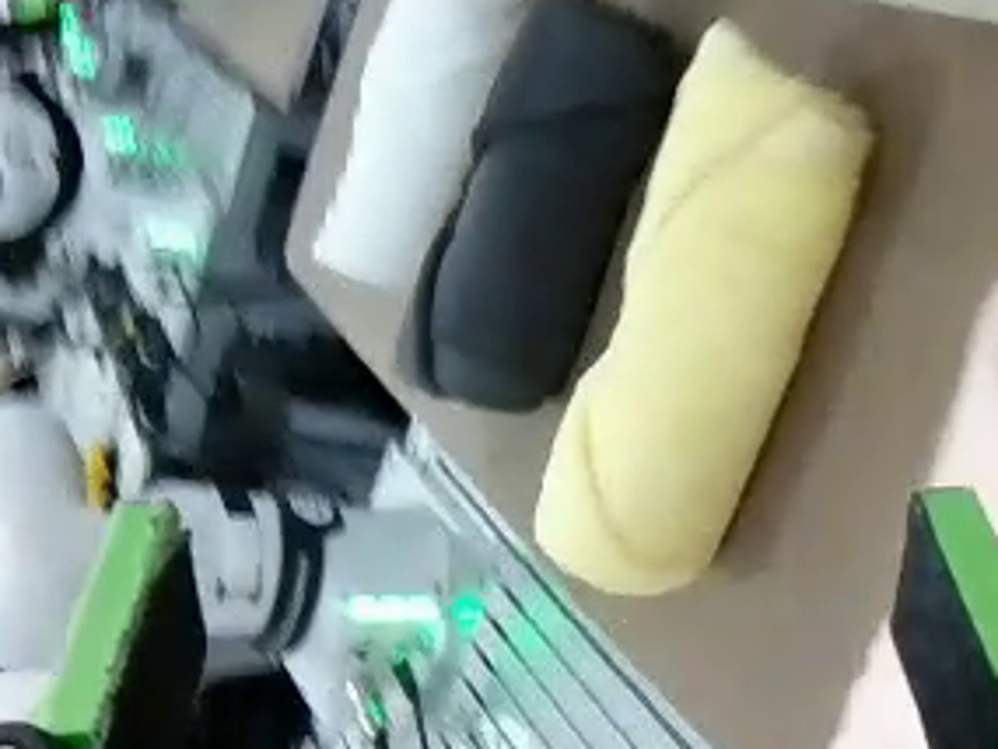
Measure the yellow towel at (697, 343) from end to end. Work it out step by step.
Real size ≈ 21.4 cm
Opposite edges: (611, 588), (792, 77)
Apparent size = √((792 - 611)² + (588 - 77)²) = 542 px
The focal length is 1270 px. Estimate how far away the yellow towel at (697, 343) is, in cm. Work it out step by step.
Distance from the camera = focal length · real size / apparent size = 1270 · 21.4 / 542 = 50.1 cm
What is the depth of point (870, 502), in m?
0.46
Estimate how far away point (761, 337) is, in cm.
48.1
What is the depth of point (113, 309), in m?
2.41
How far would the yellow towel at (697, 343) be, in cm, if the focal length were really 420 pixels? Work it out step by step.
Distance from the camera = focal length · real size / apparent size = 420 · 21.4 / 542 = 16.6 cm
